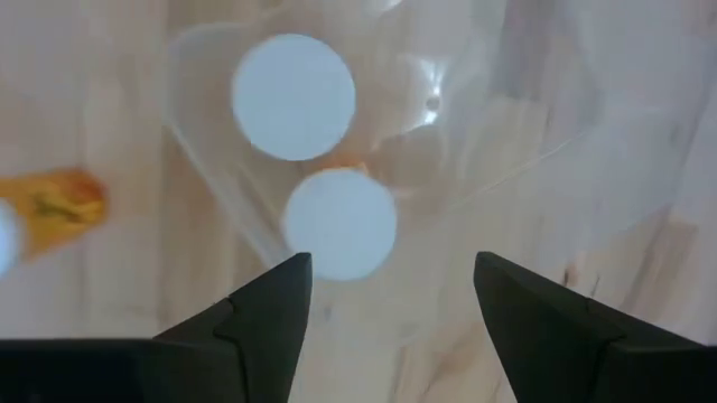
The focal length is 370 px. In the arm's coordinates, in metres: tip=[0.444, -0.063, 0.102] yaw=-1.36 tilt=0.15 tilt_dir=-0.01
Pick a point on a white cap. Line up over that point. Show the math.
White cap: at (292, 83)
Going straight down, the gripper lands at: (383, 230)
Offset right in the picture ≈ -0.034 m
Offset up in the picture ≈ 0.056 m
Picture right, in the arm's axes = (cos(yaw), sin(yaw)) = (cos(-1.36), sin(-1.36)) = (0.209, -0.978)
Picture up, in the arm's axes = (-sin(yaw), cos(yaw)) = (0.978, 0.209)
Move = offset right · picture right + offset up · picture up = -0.034 · (0.209, -0.978) + 0.056 · (0.978, 0.209) = (0.048, 0.045) m
Target = tip + move = (0.444, -0.063) + (0.048, 0.045) = (0.492, -0.018) m
Length of the move = √(0.048² + 0.045²) = 0.066 m
Lined up before the move (within 0.02 m)? 0.066 ≥ 0.02, so no
